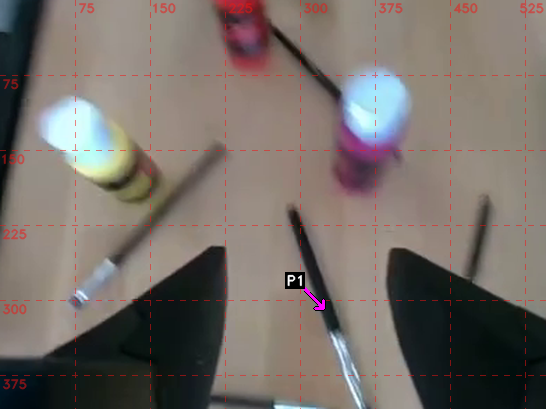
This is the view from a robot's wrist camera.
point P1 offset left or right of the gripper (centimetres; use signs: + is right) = 2
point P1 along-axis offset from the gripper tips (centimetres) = 13
